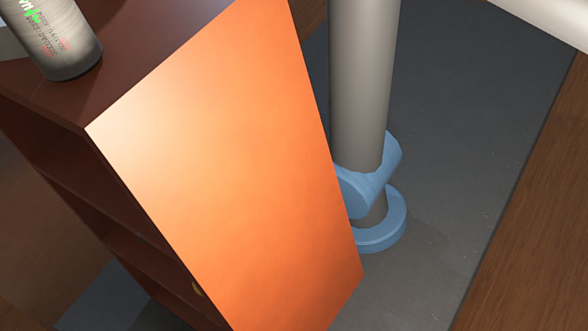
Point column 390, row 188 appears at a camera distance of 94 cm.
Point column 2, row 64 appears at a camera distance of 48 cm.
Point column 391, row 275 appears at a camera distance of 86 cm.
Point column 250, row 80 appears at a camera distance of 50 cm.
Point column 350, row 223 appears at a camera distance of 90 cm.
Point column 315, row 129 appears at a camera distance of 62 cm.
